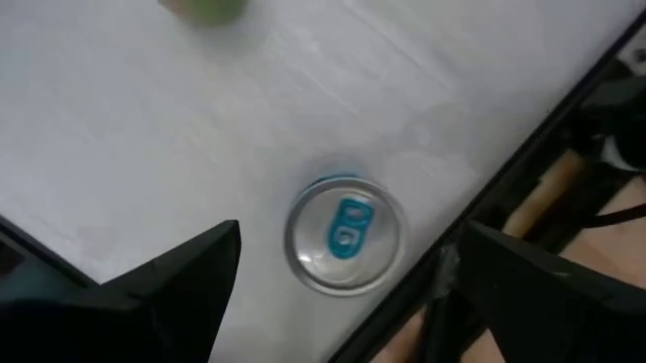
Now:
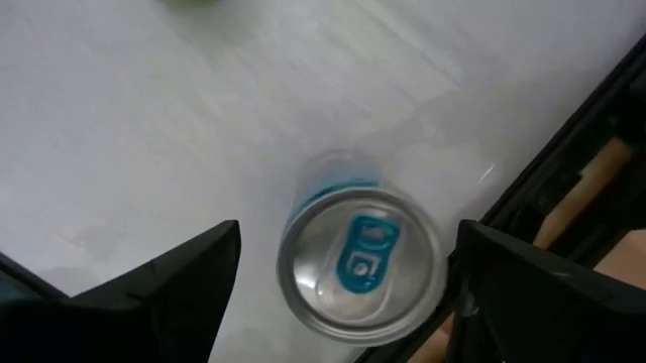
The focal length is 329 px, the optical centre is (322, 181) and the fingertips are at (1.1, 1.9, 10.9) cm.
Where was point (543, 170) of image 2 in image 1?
[509, 176]
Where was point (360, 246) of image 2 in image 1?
[345, 222]
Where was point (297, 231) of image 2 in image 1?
[297, 211]
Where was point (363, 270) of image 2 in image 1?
[347, 240]
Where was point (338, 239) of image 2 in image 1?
[328, 217]
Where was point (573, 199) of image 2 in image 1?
[534, 201]
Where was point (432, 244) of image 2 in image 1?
[399, 221]
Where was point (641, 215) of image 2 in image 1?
[593, 215]
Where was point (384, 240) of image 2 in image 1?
[363, 218]
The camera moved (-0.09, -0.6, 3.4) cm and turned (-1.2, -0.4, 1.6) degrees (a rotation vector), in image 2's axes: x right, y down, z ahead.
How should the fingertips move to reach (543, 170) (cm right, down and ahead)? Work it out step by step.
Match in image 1: (509, 176)
Lens distortion: small
Without the rotation = (509, 176) rotated by (1.2, 0.4, -1.6) degrees = (512, 164)
Parallax in x = 512 - 543 = -31 px
Pixels from centre = 512 - 322 = 190 px
Depth = (focal length · move right - pixels from centre · move ahead) / parallax = (329 · (-0.09) - 190 · 3.4) / (-31) = (-29.61 - 646) / (-31) = -675.61 / (-31) = 21.8 cm
Right of the camera ≈ 14.9 cm
Down from the camera ≈ -0.7 cm
Offset = (right, down, depth) - fingertips = (14.9, -0.7, 21.8) - (1.1, 1.9, 10.9) = (13.8, -2.6, 10.9) cm
Between the fingers? no
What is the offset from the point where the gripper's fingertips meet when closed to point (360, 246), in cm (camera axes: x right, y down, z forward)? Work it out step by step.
Match in image 1: (345, 222)
Lens distortion: small
Without the rotation = (345, 222) rotated by (1.2, 0.4, -1.6) degrees = (348, 214)
Parallax in y = 214 - 246 = -32 px
Pixels from centre = 214 - 181 = 33 px
Depth = (focal length · move down - pixels from centre · move ahead) / parallax = (329 · (-0.6) - 33 · 3.4) / (-32) = (-197.4 - 112.2) / (-32) = -309.6 / (-32) = 9.7 cm
Right of the camera = (x - centre x) · depth / focal length = (360 - 322) · 9.7 / 329 = 1.1 cm
Down from the camera = (y - centre y) · depth / focal length = (246 - 181) · 9.7 / 329 = 1.9 cm
Offset = (right, down, depth) - fingertips = (1.1, 1.9, 9.7) - (1.1, 1.9, 10.9) = (0.0, 0.0, -1.2) cm
Between the fingers? yes
